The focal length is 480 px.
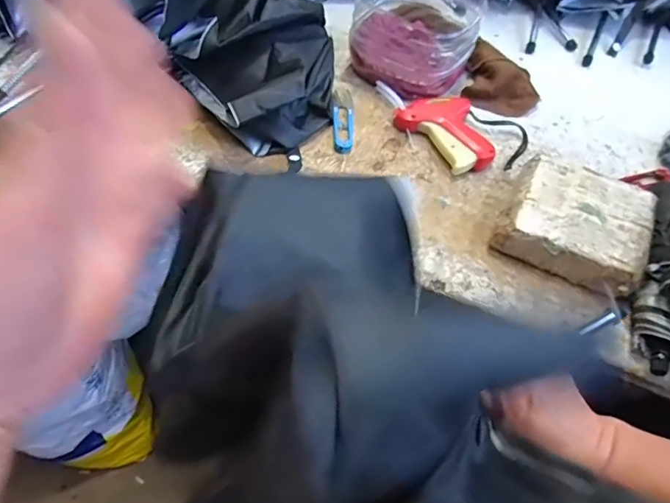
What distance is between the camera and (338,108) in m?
0.634

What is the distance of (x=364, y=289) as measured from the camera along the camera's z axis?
0.871 feet

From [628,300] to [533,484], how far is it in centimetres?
31.0

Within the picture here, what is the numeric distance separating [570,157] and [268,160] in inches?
14.92

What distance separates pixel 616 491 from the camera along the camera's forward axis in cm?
22.1

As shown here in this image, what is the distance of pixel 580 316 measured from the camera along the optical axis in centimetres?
48.0

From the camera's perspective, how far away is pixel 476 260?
20.12 inches

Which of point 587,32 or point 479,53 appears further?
point 587,32

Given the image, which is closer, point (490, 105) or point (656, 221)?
point (656, 221)

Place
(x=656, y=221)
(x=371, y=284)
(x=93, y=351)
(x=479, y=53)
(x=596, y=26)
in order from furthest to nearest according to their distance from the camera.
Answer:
(x=596, y=26), (x=479, y=53), (x=656, y=221), (x=371, y=284), (x=93, y=351)

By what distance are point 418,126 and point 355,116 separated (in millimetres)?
83

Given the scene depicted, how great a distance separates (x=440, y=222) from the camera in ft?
1.769

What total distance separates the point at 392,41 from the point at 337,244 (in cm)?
49.5

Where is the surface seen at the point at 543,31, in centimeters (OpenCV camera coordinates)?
(32.8, -34.6, 77.0)

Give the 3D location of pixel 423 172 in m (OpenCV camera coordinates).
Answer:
(0.106, -0.095, 0.585)

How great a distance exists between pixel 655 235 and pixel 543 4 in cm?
47.5

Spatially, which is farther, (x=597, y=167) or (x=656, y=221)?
(x=597, y=167)

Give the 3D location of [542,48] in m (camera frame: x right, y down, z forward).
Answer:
(0.317, -0.310, 0.747)

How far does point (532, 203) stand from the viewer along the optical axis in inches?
20.07

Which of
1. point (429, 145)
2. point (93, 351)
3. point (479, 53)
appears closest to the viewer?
point (93, 351)

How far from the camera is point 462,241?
0.527 meters

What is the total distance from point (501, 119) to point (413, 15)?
0.695ft

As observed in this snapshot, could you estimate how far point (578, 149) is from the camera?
2.065 feet
